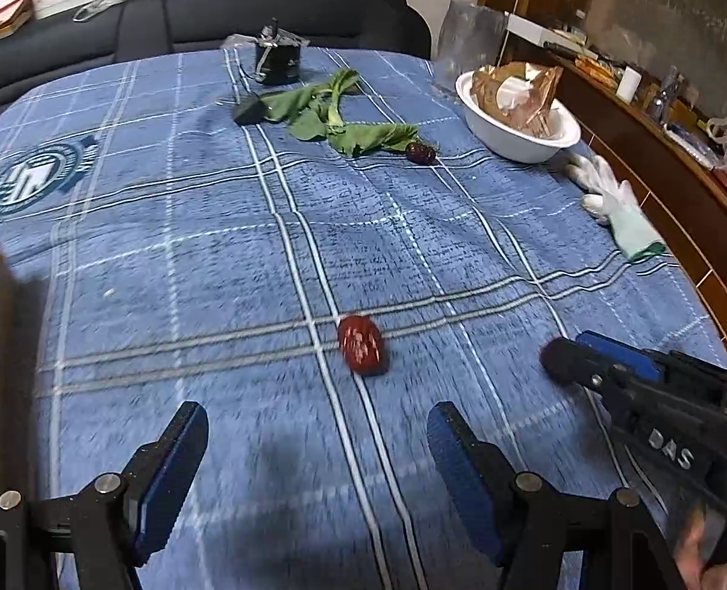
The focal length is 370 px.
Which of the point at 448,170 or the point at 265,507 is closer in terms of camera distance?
the point at 265,507

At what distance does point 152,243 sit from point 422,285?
17.0cm

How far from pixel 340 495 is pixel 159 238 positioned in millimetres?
181

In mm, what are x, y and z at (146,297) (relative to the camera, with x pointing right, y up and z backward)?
(-121, -1, -182)

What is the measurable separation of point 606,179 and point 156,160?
1.594ft

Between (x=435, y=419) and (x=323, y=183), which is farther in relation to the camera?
(x=323, y=183)

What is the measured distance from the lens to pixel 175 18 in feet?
2.685

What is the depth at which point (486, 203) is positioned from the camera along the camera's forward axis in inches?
11.80

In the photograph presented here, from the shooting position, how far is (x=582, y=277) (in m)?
0.267

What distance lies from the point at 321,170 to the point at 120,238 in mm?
153

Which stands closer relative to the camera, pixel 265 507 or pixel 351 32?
pixel 265 507

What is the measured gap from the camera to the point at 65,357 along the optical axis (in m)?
0.148

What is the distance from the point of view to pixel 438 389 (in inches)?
7.18

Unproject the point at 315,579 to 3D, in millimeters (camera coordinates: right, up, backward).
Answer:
(-16, -114, -116)

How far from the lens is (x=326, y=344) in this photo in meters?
0.188

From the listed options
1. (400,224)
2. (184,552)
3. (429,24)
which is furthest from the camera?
(429,24)

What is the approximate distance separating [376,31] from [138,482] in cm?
134.8

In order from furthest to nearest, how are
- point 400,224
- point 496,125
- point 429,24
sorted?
point 429,24 > point 496,125 > point 400,224

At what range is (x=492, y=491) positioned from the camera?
0.239 feet

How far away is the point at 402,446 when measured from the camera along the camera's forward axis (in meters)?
0.161

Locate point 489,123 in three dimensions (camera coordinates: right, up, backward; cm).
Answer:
(12.9, 16.9, -32.5)

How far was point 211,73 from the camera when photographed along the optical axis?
402 millimetres

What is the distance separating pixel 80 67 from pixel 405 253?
4.337ft
